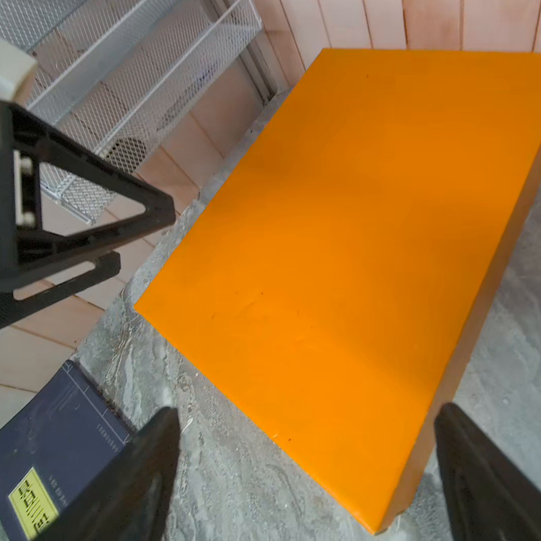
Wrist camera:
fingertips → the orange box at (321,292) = 15.1 centimetres.
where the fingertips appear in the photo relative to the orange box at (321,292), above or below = Below.
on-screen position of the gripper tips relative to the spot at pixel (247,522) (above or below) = Above.
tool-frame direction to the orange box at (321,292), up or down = Down.
